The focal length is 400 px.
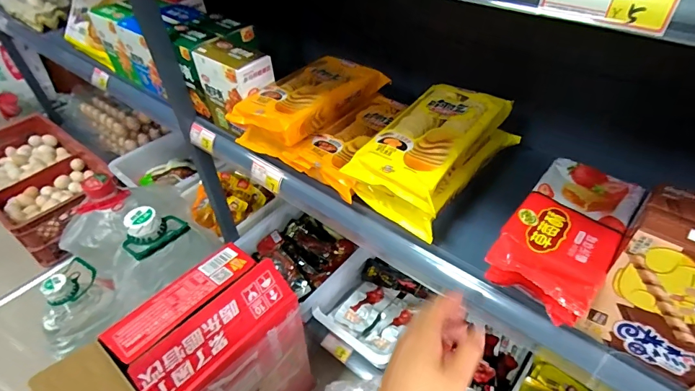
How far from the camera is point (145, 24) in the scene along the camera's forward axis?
0.655m

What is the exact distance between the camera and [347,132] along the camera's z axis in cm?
63.6

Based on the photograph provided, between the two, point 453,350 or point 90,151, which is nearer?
point 453,350

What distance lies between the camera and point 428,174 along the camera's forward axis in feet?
1.567

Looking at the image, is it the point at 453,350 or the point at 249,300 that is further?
the point at 249,300

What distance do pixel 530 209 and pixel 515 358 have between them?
1.673ft

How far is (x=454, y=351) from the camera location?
13.63 inches

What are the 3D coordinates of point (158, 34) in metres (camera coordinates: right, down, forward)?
(-0.318, -0.270, 0.675)

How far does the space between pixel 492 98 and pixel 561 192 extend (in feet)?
0.616

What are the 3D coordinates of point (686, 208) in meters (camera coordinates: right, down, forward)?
(0.283, 0.011, 0.336)

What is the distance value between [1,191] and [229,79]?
1.198m

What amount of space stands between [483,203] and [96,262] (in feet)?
2.804

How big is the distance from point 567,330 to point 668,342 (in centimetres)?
9.1

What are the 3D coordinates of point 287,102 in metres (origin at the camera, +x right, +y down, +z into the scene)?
(-0.091, -0.141, 0.609)

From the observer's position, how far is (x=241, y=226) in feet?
3.368

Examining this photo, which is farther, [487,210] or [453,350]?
[487,210]

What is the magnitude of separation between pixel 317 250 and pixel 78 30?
2.874 feet

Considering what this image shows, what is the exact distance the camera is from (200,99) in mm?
740

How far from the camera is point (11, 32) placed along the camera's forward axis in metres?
1.558

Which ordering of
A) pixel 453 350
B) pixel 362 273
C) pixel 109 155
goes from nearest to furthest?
pixel 453 350 < pixel 362 273 < pixel 109 155

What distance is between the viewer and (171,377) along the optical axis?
55.6cm

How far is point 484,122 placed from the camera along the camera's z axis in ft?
1.789

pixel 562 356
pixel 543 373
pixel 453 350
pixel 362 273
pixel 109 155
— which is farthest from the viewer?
pixel 109 155
